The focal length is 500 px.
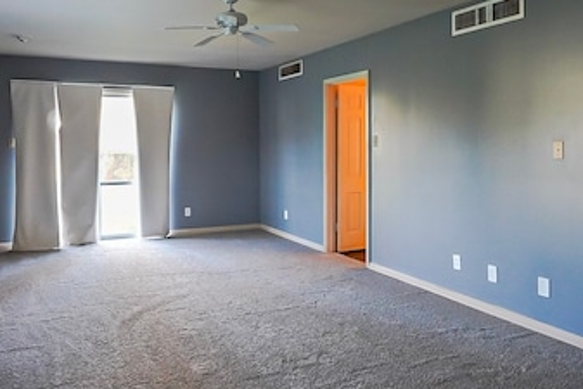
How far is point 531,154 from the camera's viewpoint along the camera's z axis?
3.61m

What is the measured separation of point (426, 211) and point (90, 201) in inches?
166

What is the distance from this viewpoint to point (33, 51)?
5.65m

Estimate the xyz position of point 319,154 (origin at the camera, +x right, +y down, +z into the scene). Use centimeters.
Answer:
(32, -50, 605)

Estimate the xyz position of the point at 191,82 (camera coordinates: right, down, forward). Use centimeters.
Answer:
(-146, -164, 699)

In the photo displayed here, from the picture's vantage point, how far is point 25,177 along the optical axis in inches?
236

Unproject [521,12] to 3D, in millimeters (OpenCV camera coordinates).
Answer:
(1632, -1306, 3554)

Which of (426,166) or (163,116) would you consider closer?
(426,166)

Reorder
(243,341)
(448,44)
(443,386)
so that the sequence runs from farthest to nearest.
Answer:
(448,44)
(243,341)
(443,386)

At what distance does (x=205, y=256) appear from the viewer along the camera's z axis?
5.78 m

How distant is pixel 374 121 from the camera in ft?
16.6

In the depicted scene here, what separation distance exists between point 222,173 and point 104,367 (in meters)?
4.59

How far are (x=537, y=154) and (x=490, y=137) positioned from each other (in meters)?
0.41

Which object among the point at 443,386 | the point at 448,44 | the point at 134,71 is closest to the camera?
the point at 443,386

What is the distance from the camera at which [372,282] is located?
191 inches

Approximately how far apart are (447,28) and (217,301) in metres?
2.99

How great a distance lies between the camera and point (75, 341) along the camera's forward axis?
3.33 meters

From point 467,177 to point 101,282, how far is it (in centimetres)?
342

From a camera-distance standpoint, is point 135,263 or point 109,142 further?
point 109,142

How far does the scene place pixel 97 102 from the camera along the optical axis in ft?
20.6

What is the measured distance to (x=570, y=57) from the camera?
3298 mm

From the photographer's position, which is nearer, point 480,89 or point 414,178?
point 480,89

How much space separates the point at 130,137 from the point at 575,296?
5.40m
